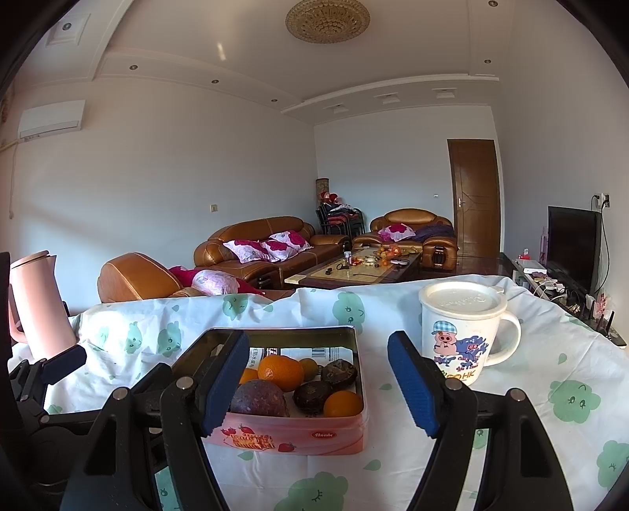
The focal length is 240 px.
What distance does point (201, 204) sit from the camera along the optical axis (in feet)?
8.549

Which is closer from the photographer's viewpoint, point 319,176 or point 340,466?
point 340,466

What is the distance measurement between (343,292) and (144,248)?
2502 mm

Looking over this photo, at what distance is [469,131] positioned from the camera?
3.083m

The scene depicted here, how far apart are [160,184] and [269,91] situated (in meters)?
2.167

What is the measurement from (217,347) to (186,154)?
2.879 meters

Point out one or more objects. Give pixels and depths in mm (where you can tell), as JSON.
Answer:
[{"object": "tin", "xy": [314, 434], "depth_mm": 150}, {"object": "tablecloth", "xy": [562, 439]}, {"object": "mug", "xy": [457, 345], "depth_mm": 191}, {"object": "fruits", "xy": [281, 371], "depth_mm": 219}]

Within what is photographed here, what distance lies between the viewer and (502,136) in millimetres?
2642

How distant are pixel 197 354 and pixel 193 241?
8.779ft

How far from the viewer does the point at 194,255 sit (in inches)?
100.95

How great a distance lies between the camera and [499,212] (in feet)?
10.612

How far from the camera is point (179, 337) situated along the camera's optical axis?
0.327m

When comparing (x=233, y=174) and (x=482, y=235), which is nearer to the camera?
(x=233, y=174)

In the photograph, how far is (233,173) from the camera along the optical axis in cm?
297.1

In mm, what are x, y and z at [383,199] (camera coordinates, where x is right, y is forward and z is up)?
(1211, 4173, 1298)

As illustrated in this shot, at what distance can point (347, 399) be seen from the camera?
0.184 metres

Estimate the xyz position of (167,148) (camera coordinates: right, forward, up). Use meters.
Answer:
(-1.697, 2.087, 1.387)

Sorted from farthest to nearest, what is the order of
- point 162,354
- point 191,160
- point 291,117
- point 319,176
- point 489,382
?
1. point 319,176
2. point 291,117
3. point 191,160
4. point 162,354
5. point 489,382
